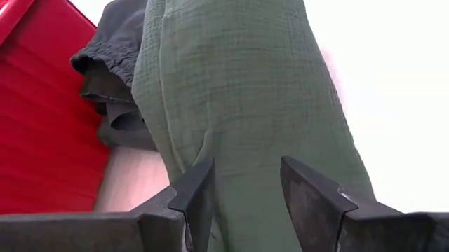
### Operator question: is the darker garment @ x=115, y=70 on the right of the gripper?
no

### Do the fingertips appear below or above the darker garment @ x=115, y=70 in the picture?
below

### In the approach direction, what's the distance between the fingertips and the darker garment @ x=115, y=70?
6.2 in

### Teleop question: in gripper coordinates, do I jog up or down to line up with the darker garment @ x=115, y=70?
up

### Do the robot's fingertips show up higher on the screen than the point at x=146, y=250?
yes

